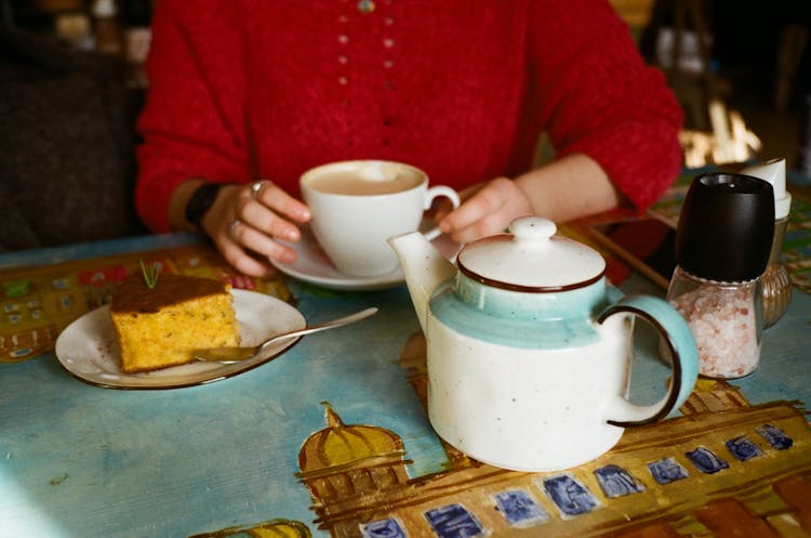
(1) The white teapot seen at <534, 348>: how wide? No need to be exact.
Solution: 21 centimetres
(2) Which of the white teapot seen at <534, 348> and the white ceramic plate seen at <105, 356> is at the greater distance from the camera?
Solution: the white ceramic plate
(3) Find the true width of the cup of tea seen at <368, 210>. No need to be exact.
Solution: 10 centimetres
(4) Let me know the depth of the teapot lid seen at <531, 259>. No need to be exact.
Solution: 73 centimetres
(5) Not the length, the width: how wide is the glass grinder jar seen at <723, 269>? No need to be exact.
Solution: 6 centimetres
